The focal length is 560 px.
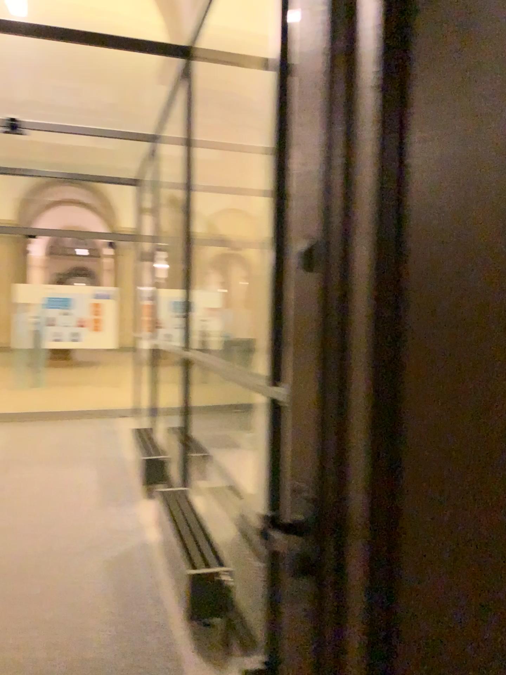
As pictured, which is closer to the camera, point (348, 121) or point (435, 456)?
point (435, 456)

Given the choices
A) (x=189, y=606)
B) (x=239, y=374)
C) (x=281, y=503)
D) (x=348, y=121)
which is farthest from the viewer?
(x=189, y=606)

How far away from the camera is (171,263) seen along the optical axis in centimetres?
394

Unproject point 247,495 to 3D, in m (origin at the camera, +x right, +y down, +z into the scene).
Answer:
(-0.02, 0.94, 3.18)

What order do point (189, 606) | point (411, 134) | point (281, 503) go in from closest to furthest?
point (411, 134) → point (281, 503) → point (189, 606)

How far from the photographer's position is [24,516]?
12.3ft

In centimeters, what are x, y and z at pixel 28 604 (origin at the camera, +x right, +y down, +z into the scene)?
(-105, 129, 265)

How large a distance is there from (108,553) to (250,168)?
2.38 meters

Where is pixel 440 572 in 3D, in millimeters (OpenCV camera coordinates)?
(209, 269, 625)

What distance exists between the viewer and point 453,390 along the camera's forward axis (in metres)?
0.61

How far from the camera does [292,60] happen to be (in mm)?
942

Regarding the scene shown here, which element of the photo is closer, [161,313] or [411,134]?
[411,134]

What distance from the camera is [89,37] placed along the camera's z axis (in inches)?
146

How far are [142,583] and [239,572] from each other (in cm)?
58

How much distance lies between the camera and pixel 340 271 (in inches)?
31.8

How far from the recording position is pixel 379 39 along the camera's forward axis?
72 centimetres

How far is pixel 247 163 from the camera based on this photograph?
11.1 ft

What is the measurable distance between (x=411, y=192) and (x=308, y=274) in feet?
0.86

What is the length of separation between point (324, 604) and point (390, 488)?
30 cm

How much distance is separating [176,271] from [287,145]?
9.73 feet

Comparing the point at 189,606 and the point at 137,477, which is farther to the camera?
the point at 137,477

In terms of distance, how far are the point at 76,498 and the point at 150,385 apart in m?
0.98

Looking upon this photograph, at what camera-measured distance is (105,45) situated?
3.65m
